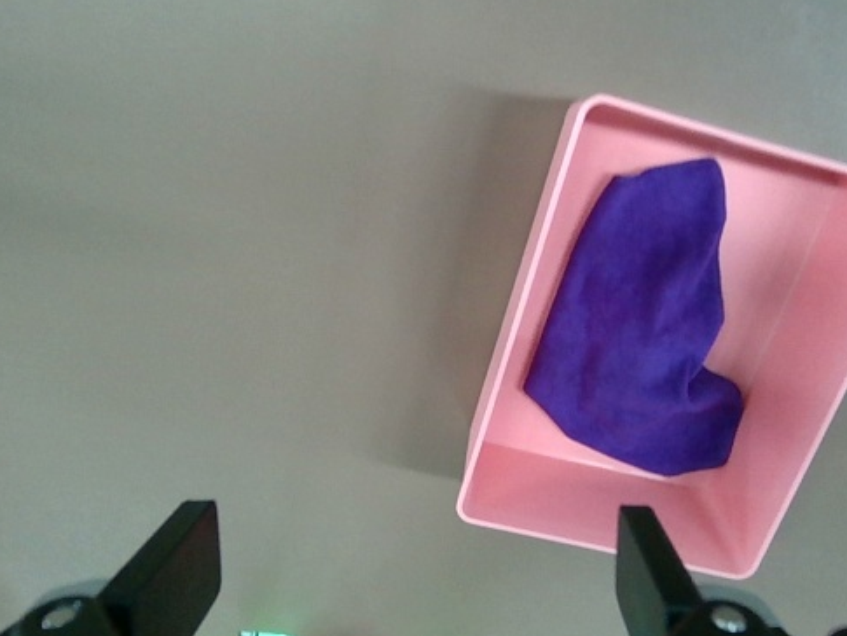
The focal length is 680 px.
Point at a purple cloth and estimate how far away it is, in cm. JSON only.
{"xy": [619, 376], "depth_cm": 54.3}
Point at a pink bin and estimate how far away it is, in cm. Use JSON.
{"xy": [821, 236], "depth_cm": 52.8}
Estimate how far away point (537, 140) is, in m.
0.508
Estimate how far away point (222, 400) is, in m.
0.578
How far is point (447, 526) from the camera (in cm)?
62.3
